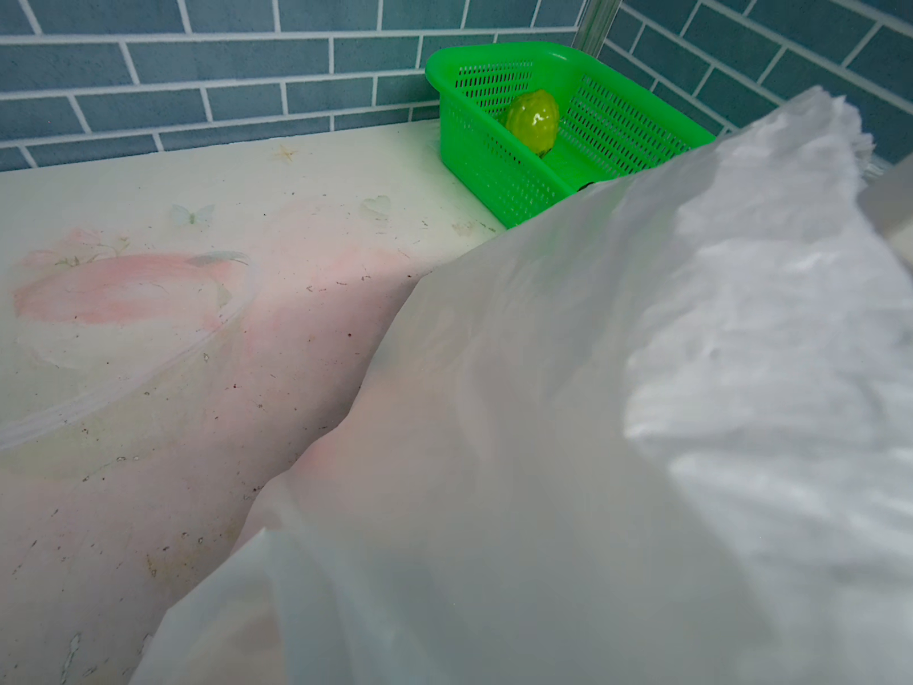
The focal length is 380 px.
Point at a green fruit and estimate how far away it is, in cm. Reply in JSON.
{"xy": [532, 112], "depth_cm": 47.1}
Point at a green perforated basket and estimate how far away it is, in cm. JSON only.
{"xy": [623, 132], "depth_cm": 50.4}
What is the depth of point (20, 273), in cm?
32.8
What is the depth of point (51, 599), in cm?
22.0
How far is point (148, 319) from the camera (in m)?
0.32
